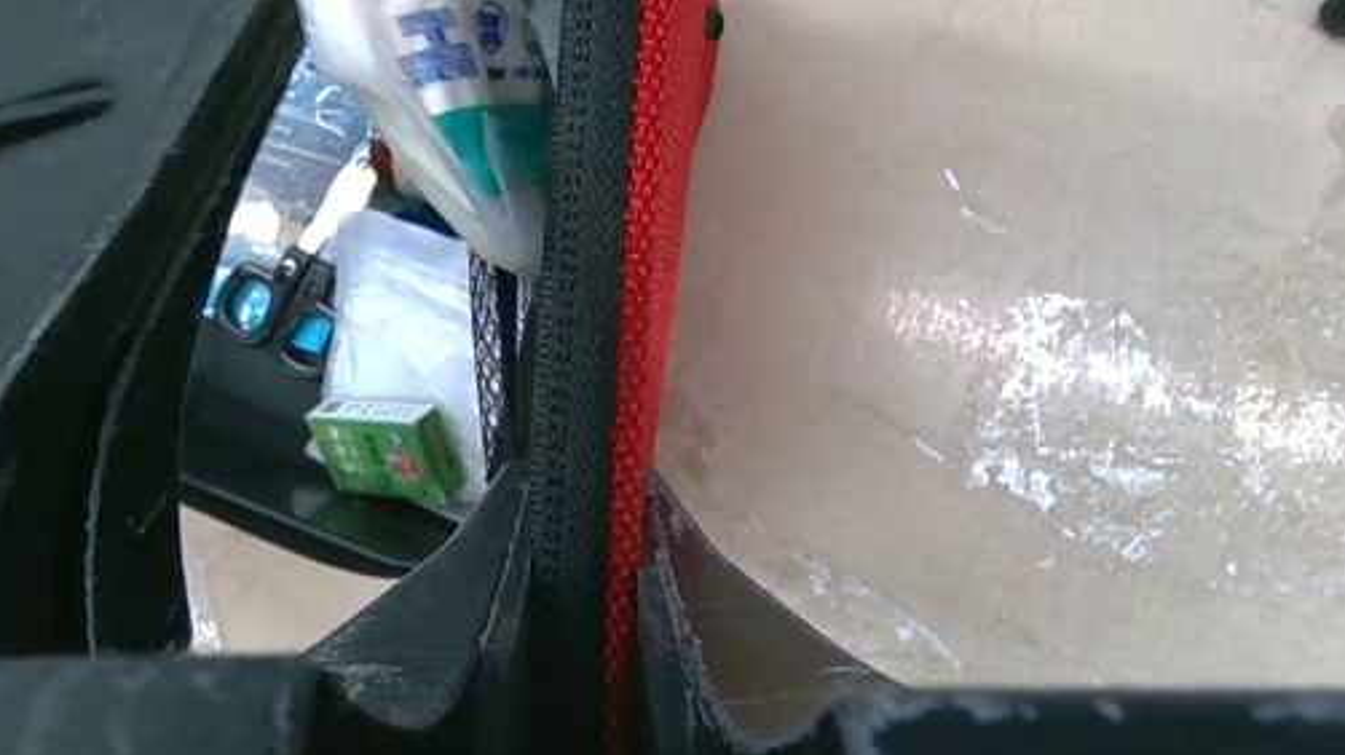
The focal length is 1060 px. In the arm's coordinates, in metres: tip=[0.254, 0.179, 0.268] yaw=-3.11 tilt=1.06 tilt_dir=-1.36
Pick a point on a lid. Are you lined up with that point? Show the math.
Lid: at (665, 73)
Where the gripper would land if lowered straight down: (805, 507)
Gap right in the picture ≈ 0.024 m, ignoring height (the point only appears left of the landing spot because of the viewpoint)
Gap up in the picture ≈ 0.037 m
Picture right, in the arm's axes = (cos(yaw), sin(yaw)) = (cos(-3.11), sin(-3.11)) = (-1.000, -0.032)
Picture up, in the arm's axes = (-sin(yaw), cos(yaw)) = (0.032, -1.000)
Move = gap right · picture right + gap up · picture up = 0.024 · (-1.000, -0.032) + 0.037 · (0.032, -1.000) = (-0.023, -0.038) m
New position = tip + move = (0.254, 0.179) + (-0.023, -0.038) = (0.231, 0.141) m
Length of the move = √((-0.023)² + (-0.038)²) = 0.044 m
Lined up (within 0.02 m)? 0.044 ≥ 0.02, so no
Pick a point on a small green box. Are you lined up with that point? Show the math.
Small green box: at (387, 448)
Where the gripper would land if lowered straight down: (805, 507)
Gap right in the picture ≈ -0.143 m
Gap up in the picture ≈ 0.022 m
Picture right, in the arm's axes = (cos(yaw), sin(yaw)) = (cos(-3.11), sin(-3.11)) = (-1.000, -0.032)
Picture up, in the arm's axes = (-sin(yaw), cos(yaw)) = (0.032, -1.000)
Move = gap right · picture right + gap up · picture up = -0.143 · (-1.000, -0.032) + 0.022 · (0.032, -1.000) = (0.144, -0.017) m
New position = tip + move = (0.254, 0.179) + (0.144, -0.017) = (0.398, 0.162) m
Length of the move = √(0.144² + (-0.017)²) = 0.145 m
Lined up (within 0.02 m)? 0.145 ≥ 0.02, so no
